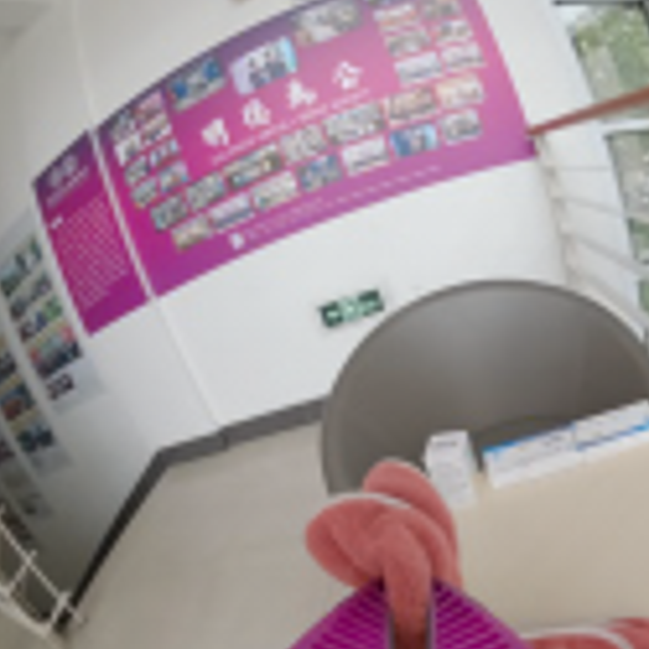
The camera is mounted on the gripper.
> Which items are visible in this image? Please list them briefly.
Magenta wall display, green sign, curved grey object, small white boxes, pinkish-red cloth, purple ridged gripper part, railings
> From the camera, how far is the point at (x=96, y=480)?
3.26 m.
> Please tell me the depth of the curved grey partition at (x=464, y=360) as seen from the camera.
1.07 m.
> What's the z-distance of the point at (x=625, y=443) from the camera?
0.41 m.
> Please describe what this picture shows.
A tilted indoor view shows a pinkish-red cloth at a purple ridged gripper beside a pale surface holding small white boxes, with a curved grey object and a white wall bearing a magenta photo display beyond.
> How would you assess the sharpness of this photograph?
The image is blurry and low in resolution, so fine details and small text cannot be made out.
